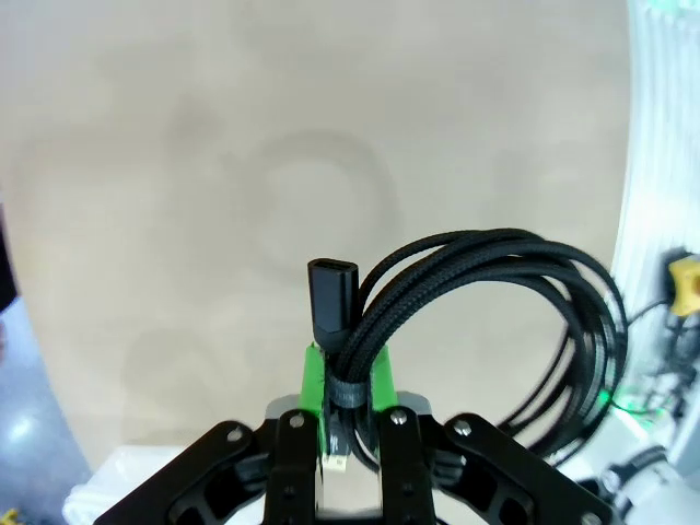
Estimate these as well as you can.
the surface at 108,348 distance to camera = 33.9 centimeters.
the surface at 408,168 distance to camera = 28.7 centimeters.
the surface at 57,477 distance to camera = 168.5 centimeters.
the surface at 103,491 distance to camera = 28.4 centimeters.
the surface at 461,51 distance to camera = 25.4 centimeters.
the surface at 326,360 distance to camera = 13.6 centimeters.
